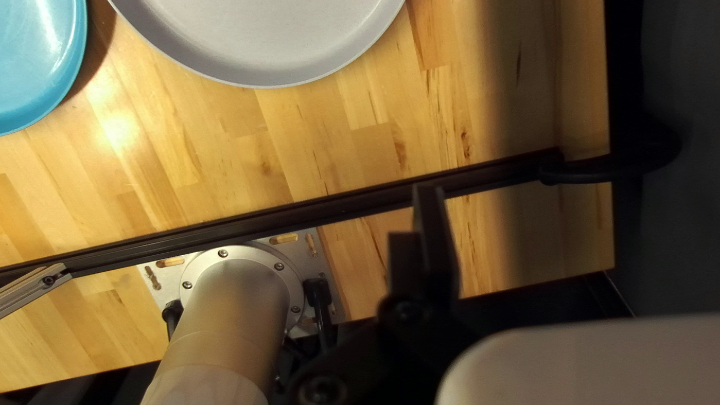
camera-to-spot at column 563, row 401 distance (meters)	0.067
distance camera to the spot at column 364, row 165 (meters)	0.506
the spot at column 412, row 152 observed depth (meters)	0.499
